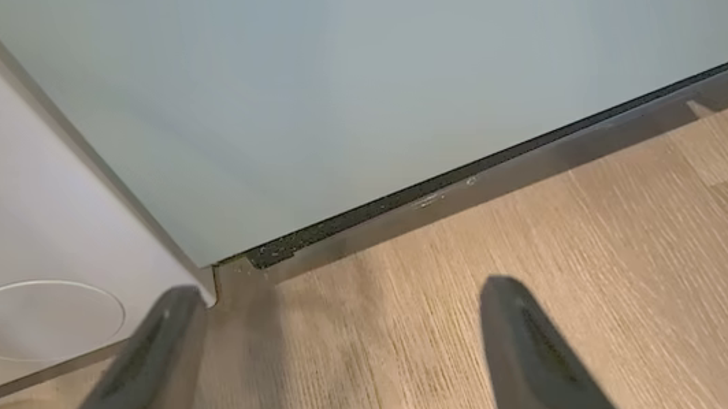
How far is point (x=303, y=405) away from point (x=656, y=216) (cm)? A rough figure will do.
30 cm
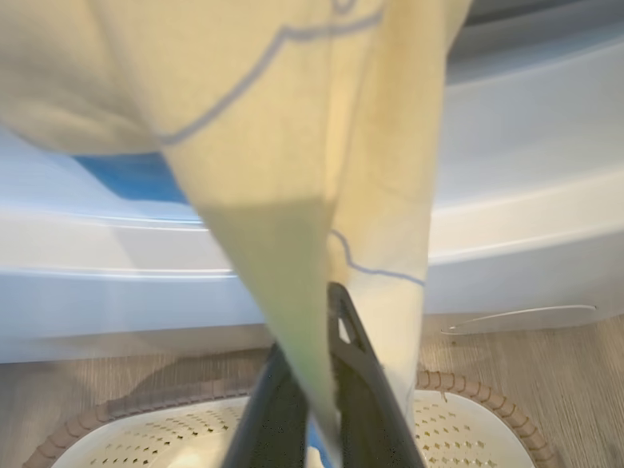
How far is point (x=591, y=223) away from point (x=590, y=19) (cm)? A rough figure will do.
7 cm
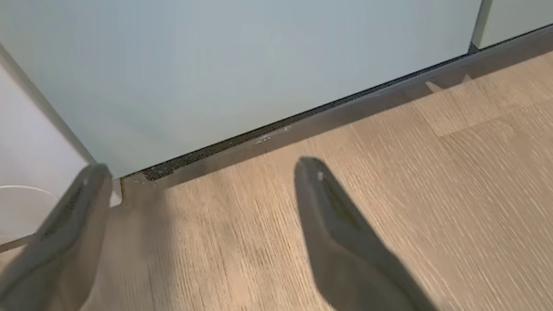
How far is point (x=71, y=276) away from point (x=500, y=137) (cm)? A rough figure will do.
56 cm
